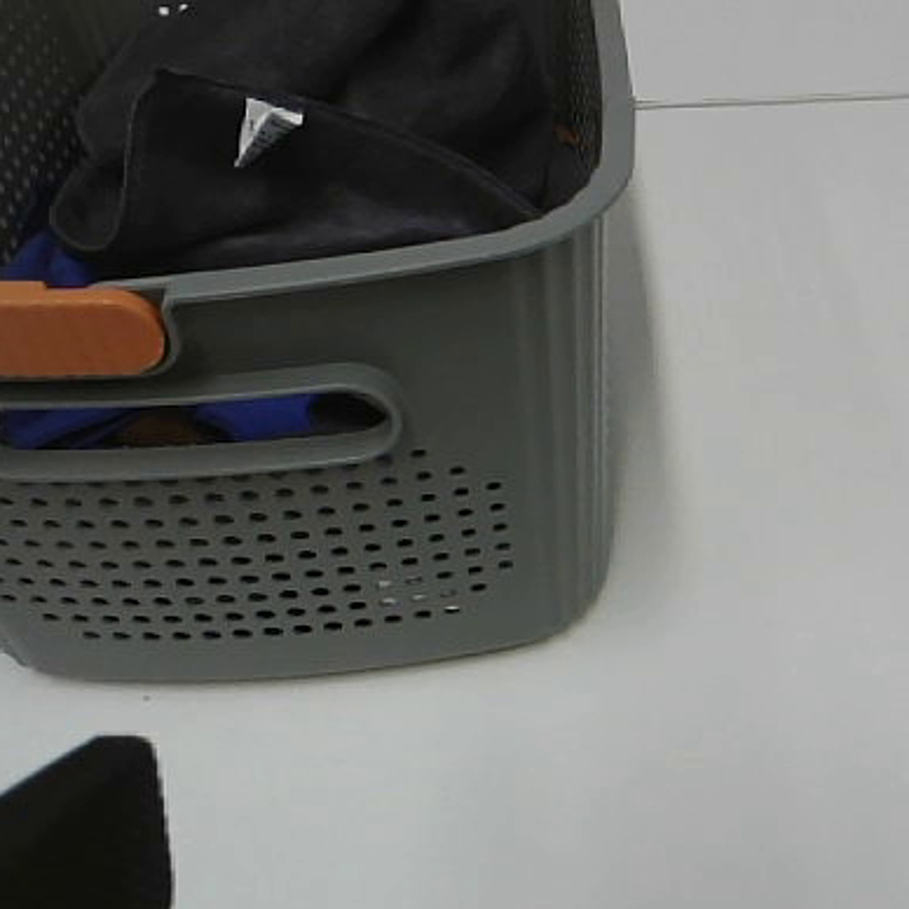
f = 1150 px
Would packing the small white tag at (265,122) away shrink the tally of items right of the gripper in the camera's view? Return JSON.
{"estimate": "no"}
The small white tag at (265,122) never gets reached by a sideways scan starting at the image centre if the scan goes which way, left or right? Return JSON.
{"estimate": "right"}
